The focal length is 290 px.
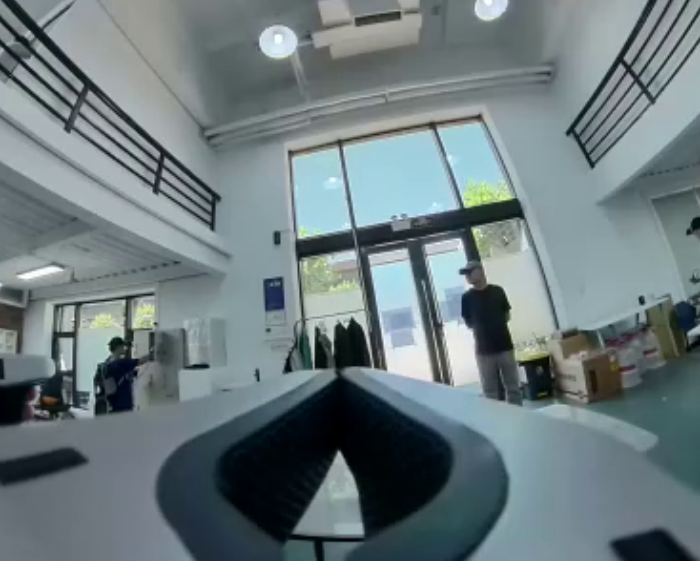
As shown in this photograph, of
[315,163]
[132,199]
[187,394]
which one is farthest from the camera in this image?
[315,163]

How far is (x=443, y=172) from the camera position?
14.367ft

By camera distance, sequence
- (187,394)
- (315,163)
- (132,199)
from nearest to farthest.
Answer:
1. (132,199)
2. (187,394)
3. (315,163)

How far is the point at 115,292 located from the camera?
450.7cm

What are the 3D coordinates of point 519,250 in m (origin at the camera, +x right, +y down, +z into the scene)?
(2.587, -0.384, 4.027)

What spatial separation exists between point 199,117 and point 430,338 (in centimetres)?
511.3

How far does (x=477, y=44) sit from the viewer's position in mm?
4134

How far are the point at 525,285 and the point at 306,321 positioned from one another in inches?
127.51

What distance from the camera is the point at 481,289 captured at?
2.792m

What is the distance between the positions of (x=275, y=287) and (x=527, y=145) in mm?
4572

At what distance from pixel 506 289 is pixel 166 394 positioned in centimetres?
497.9

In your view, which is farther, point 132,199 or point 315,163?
point 315,163

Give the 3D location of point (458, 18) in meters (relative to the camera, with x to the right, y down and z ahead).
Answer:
(1.979, -4.504, 3.605)

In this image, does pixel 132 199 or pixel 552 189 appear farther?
pixel 552 189

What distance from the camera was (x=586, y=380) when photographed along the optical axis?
2.636 m

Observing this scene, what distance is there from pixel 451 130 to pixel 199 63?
4.581m

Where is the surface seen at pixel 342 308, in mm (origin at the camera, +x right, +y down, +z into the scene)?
(-109, 403, 4191)

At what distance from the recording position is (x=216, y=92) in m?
4.209

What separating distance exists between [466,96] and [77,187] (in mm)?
5630

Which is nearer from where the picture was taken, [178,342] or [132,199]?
[132,199]

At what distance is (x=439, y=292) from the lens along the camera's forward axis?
4039 mm

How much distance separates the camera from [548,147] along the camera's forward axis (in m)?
3.875

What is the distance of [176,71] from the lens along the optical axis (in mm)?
3247
